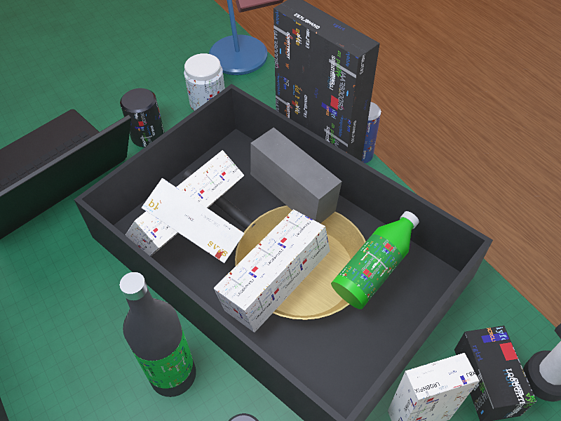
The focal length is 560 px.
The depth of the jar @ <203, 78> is 120.5cm.
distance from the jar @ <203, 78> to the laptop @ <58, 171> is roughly 37.0cm
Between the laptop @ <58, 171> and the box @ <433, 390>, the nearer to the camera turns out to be the box.
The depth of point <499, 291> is 101.0cm.
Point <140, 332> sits 73.9cm from the camera.
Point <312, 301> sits 99.5cm from the camera.
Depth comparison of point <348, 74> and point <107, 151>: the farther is point <107, 151>.
